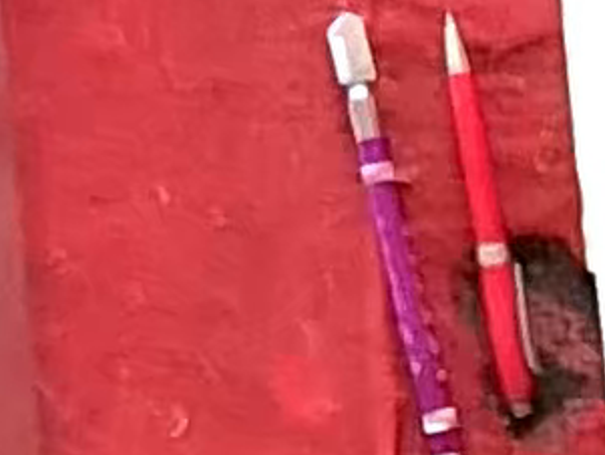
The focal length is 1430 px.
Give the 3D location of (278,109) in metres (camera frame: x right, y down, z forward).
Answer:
(-0.008, -0.042, 0.528)

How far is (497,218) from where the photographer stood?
0.503 metres

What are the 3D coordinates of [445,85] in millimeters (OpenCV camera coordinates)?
(51, -50, 510)

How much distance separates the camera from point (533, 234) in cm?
50.1

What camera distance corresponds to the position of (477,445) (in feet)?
1.620

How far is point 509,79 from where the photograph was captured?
1.665 feet

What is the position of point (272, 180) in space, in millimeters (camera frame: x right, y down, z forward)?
(-10, -17, 527)

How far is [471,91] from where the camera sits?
1.661 ft

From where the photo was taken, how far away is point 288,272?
521 millimetres

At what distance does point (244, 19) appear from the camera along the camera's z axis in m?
0.536

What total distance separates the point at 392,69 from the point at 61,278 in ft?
0.476

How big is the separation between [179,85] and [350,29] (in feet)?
0.225

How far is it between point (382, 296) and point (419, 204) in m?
0.035

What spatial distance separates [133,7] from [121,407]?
0.483 ft

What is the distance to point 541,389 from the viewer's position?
0.496 m

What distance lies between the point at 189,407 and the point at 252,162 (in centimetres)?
9.2

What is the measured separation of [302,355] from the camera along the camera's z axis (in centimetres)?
51.6
